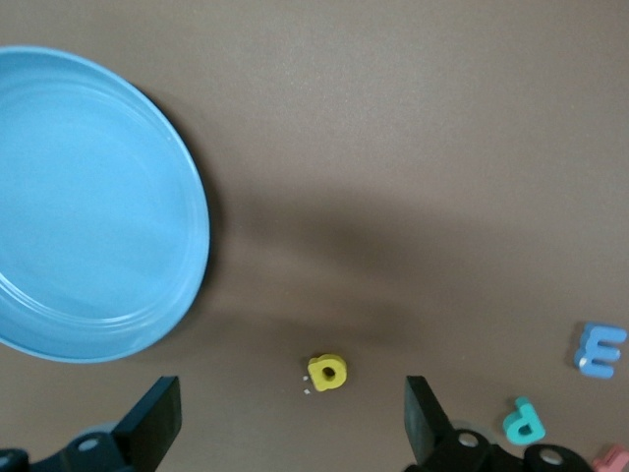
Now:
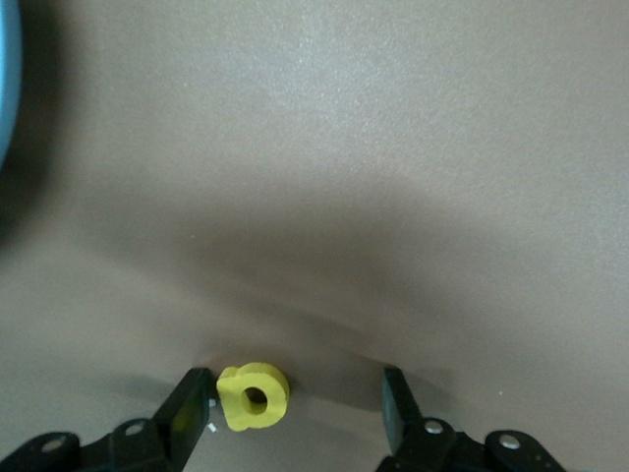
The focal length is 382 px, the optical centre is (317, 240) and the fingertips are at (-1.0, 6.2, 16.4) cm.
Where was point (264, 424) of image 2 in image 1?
[335, 386]
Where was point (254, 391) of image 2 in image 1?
[328, 369]
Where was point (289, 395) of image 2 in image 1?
[347, 369]
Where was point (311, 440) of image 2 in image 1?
[361, 393]
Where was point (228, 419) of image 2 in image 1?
[315, 385]
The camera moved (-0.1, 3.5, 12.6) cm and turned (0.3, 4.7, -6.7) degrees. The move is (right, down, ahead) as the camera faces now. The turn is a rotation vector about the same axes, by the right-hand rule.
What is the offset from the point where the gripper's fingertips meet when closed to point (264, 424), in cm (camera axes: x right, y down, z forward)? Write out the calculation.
Same point in image 1: (335, 386)
Lens distortion: small
Corrected for the turn = (335, 386) rotated by (-0.3, -4.7, 6.7) degrees = (286, 388)
Disparity in y = 388 - 424 = -36 px
Pixels from centre = 388 - 240 = 148 px
Depth = (focal length · move down - pixels from centre · move ahead) / disparity = (382 · 3.5 - 148 · 12.6) / (-36) = (1337 - 1864.8) / (-36) = -527.8 / (-36) = 14.7 cm
Right of the camera = (x - centre x) · depth / focal length = (264 - 317) · 14.7 / 382 = -2.0 cm
Down from the camera = (y - centre y) · depth / focal length = (424 - 240) · 14.7 / 382 = 7.1 cm
Offset = (right, down, depth) - fingertips = (-2.0, 7.1, 14.7) - (-1.0, 6.2, 16.4) = (-1.0, 0.9, -1.7) cm
Between the fingers? yes
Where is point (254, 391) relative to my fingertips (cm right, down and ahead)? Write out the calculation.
Same point in image 1: (328, 369)
Lens distortion: small, but there's too little parallax to triangulate reliably
Depth ≈ 14.8 cm
Right of the camera = (x - centre x) · depth / focal length = (254 - 317) · 14.8 / 382 = -2.4 cm
Down from the camera = (y - centre y) · depth / focal length = (391 - 240) · 14.8 / 382 = 5.9 cm
Offset = (right, down, depth) - fingertips = (-2.4, 5.9, 14.8) - (-1.0, 6.2, 16.4) = (-1.4, -0.3, -1.6) cm
Between the fingers? yes
